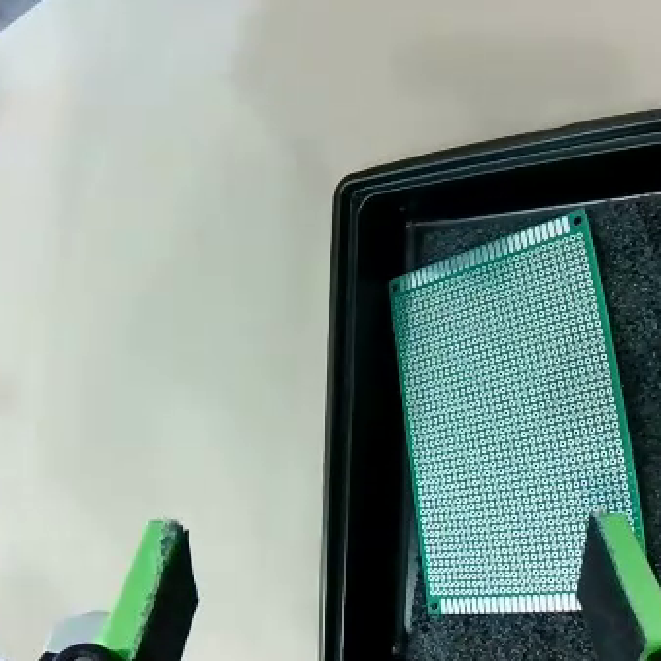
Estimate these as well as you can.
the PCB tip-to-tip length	119 millimetres.
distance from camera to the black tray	237 millimetres.
